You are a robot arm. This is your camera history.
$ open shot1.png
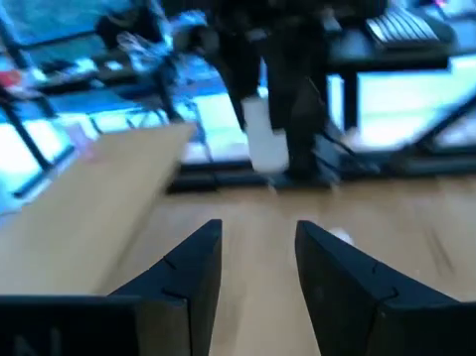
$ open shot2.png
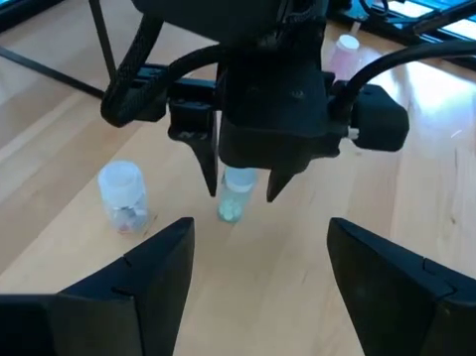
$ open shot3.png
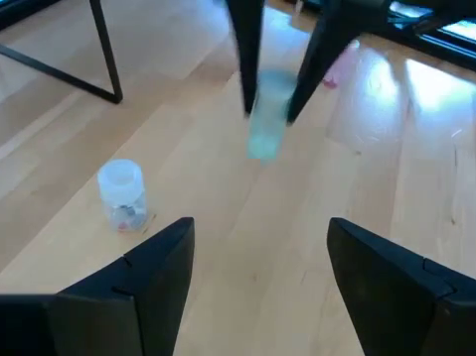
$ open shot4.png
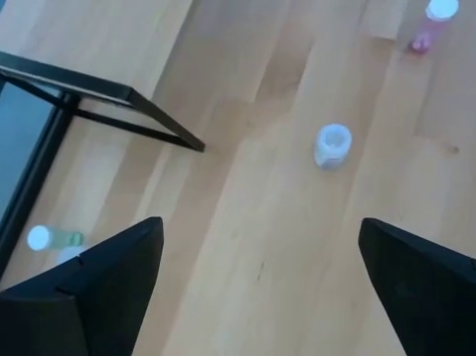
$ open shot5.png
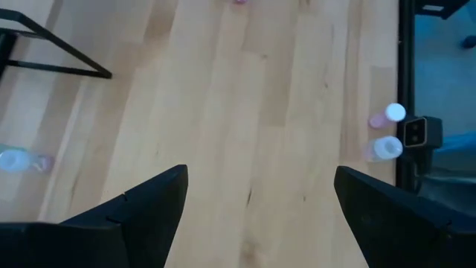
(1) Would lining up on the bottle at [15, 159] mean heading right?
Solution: no
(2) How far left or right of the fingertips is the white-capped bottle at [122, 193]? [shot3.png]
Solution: 9.0 cm to the left
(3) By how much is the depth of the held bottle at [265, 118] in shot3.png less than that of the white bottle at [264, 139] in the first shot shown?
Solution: 7.2 cm
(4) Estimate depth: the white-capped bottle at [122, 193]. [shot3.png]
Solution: ~23.5 cm
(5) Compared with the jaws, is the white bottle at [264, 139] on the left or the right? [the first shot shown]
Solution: right
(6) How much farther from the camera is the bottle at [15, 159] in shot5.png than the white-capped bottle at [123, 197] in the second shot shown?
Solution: 10.9 cm
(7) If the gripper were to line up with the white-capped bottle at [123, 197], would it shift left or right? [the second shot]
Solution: left
